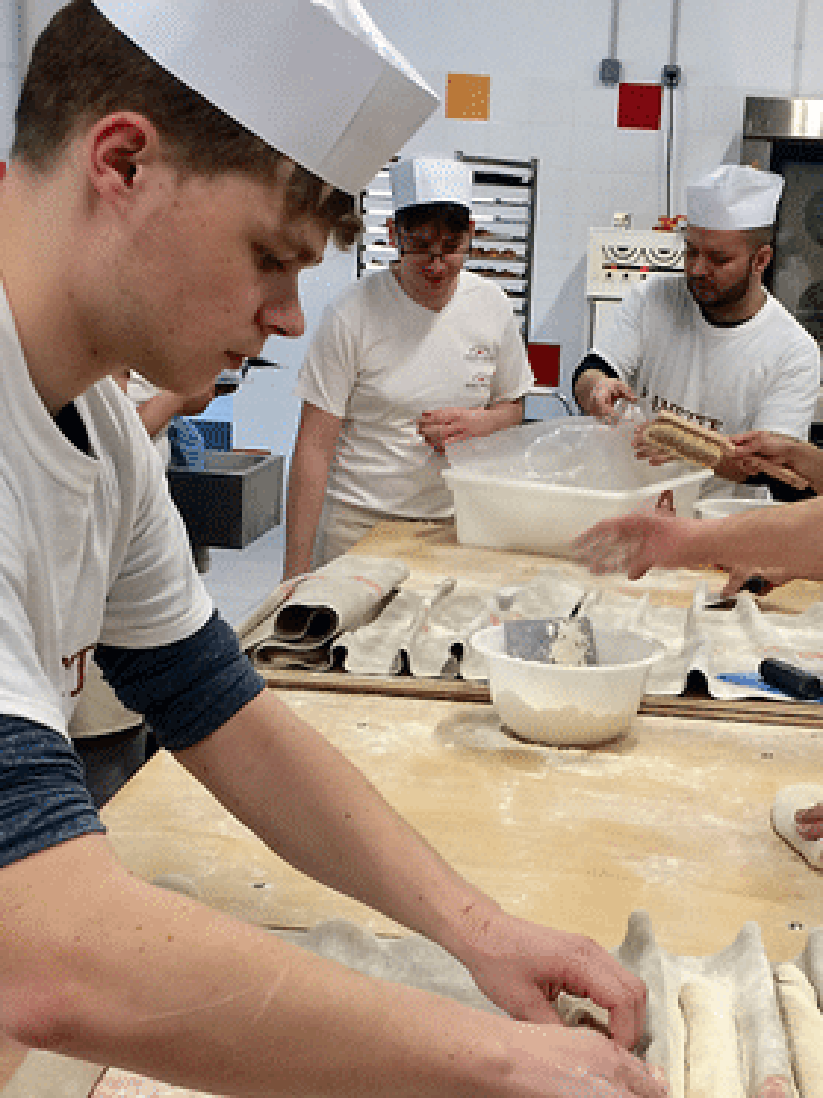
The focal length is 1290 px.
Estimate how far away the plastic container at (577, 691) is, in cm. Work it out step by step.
Edge pixels: (472, 646), (662, 648)
True size ≈ 23.5 cm
Size in the image = √((662 − 472)² + (648 − 646)²) = 190 px
Distance = focal length × true size ÷ size in the image = 1290 × 23.5 ÷ 190 = 159.6 cm
